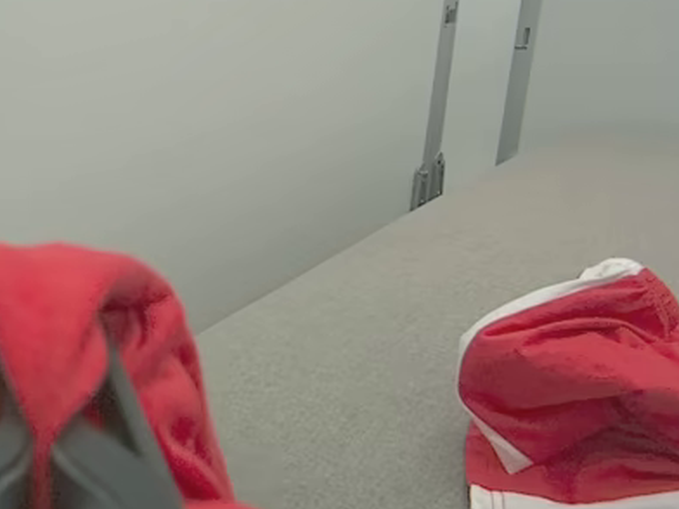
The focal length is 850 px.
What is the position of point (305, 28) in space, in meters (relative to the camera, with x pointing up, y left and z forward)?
(0.309, 0.046, 1.199)

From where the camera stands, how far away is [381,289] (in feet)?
2.522

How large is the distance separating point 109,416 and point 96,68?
2.769ft

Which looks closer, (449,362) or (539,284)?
(449,362)

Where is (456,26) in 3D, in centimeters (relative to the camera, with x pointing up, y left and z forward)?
(38.7, -18.6, 156.7)

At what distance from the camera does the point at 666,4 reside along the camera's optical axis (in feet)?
4.620

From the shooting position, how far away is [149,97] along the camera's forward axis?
3.127 ft

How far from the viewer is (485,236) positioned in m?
0.913

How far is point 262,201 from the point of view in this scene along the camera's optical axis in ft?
4.054

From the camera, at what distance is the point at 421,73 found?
5.149ft

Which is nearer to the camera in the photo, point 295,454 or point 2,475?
point 2,475

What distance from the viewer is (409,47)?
1503 mm

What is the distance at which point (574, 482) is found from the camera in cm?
52.8

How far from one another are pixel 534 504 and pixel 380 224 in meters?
1.108

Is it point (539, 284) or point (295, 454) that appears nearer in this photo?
point (295, 454)

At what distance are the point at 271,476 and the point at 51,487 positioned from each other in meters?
0.479

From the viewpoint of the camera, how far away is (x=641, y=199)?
1.062 m

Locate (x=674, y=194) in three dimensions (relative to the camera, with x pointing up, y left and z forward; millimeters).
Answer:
(65, -351, 1080)

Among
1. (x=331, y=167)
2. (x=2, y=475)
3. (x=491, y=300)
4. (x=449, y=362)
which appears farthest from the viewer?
(x=331, y=167)

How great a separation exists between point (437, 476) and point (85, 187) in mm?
527

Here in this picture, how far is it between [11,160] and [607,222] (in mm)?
603

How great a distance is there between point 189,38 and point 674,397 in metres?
0.671

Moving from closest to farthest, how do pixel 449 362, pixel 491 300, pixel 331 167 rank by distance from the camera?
pixel 449 362 < pixel 491 300 < pixel 331 167
